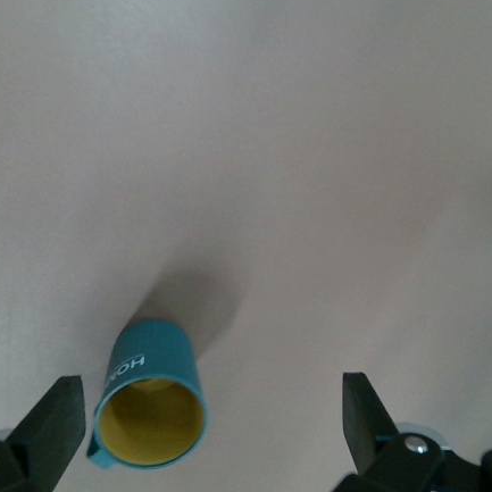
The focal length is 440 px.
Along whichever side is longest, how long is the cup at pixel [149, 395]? Approximately 11.8cm.
